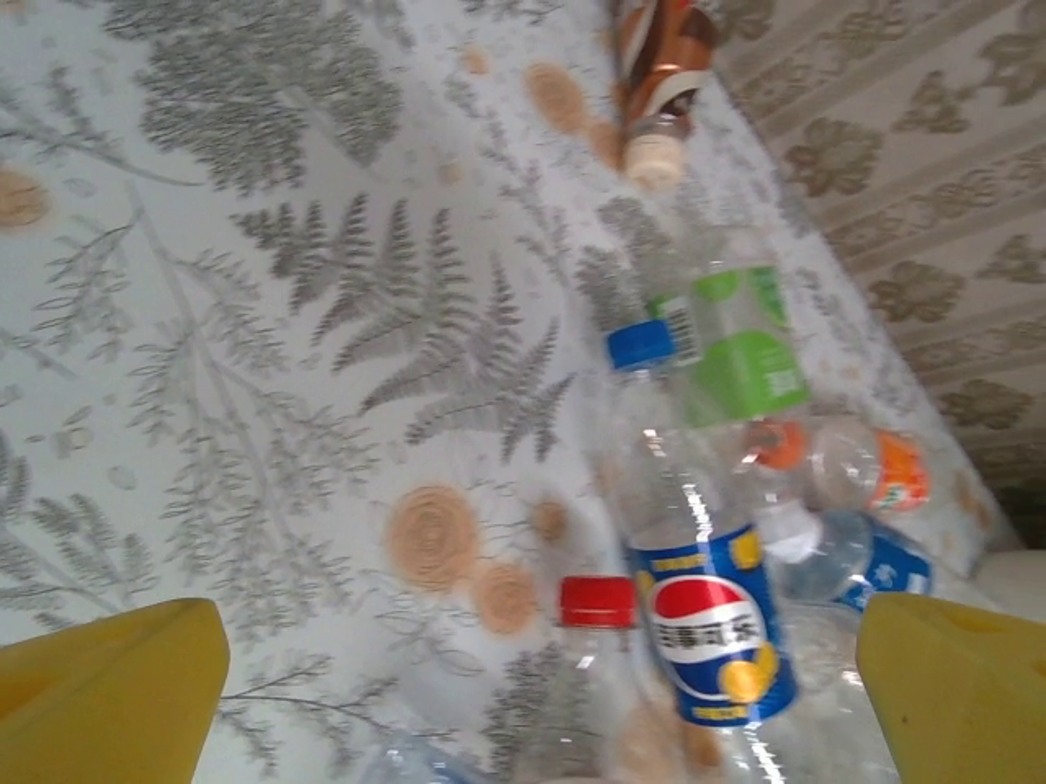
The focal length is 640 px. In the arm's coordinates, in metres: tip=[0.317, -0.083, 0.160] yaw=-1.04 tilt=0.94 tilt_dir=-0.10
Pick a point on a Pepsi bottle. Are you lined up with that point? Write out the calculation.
Pepsi bottle: at (695, 554)
Where the gripper would land if lowered vertically: (254, 595)
Gap right in the picture ≈ 0.158 m
Gap up in the picture ≈ 0.012 m
Picture right, in the arm's axes = (cos(yaw), sin(yaw)) = (cos(-1.04), sin(-1.04)) = (0.506, -0.862)
Picture up, in the arm's axes = (-sin(yaw), cos(yaw)) = (0.862, 0.506)
Move = gap right * picture right + gap up * picture up = 0.158 * (0.506, -0.862) + 0.012 * (0.862, 0.506) = (0.090, -0.130) m
Goal = tip + move = (0.317, -0.083) + (0.090, -0.130) = (0.407, -0.213) m
Distance to move = sqrt(0.090^2 + (-0.130)^2) = 0.158 m
Lined up (within 0.02 m)? 0.158 >= 0.02, so no
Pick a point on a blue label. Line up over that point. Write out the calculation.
Blue label: at (706, 588)
Where the gripper would land if lowered vertically: (254, 595)
Gap right in the picture ≈ 0.162 m
Gap up in the picture ≈ -0.002 m
Picture right, in the arm's axes = (cos(yaw), sin(yaw)) = (cos(-1.04), sin(-1.04)) = (0.506, -0.862)
Picture up, in the arm's axes = (-sin(yaw), cos(yaw)) = (0.862, 0.506)
Move = gap right * picture right + gap up * picture up = 0.162 * (0.506, -0.862) + (-0.002) * (0.862, 0.506) = (0.080, -0.141) m
Goal = tip + move = (0.317, -0.083) + (0.080, -0.141) = (0.397, -0.224) m
Distance to move = sqrt(0.080^2 + (-0.141)^2) = 0.162 m
Lined up already (within 0.02 m)? 0.162 >= 0.02, so no
